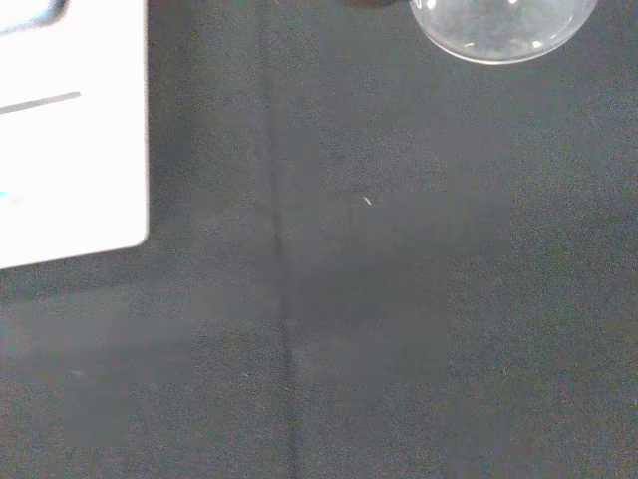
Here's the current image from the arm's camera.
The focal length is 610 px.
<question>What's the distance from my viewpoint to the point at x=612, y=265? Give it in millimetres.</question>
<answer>268 mm</answer>
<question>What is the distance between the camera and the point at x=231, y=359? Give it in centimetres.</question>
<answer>28 cm</answer>
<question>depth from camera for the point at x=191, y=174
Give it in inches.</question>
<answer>13 in</answer>
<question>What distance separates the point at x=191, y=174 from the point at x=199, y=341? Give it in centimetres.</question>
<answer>9 cm</answer>
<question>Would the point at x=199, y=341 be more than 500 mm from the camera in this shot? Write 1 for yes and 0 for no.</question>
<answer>0</answer>
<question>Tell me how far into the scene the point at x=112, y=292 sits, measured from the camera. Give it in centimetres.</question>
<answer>30 cm</answer>
